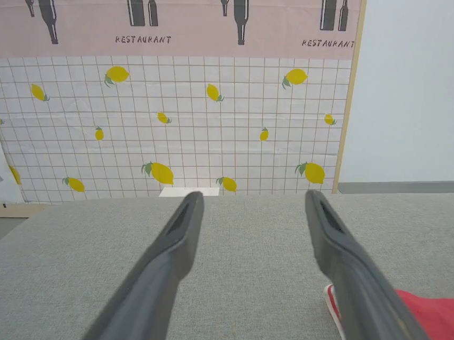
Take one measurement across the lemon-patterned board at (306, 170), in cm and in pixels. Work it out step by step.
Real size: about 12.1 cm
Edge pixels: (296, 167), (324, 176)
Apparent size = sqrt((324 - 296)^2 + (176 - 167)^2) = 29 px
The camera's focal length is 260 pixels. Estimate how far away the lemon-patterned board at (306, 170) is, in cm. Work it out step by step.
Depth = focal length * real size / apparent size = 260 * 12.1 / 29 = 108.5 cm
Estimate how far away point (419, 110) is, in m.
1.101
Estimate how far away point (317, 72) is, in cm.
86.2
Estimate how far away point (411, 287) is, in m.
0.277
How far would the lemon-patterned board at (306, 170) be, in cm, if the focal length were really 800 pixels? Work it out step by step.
Depth = focal length * real size / apparent size = 800 * 12.1 / 29 = 333.8 cm
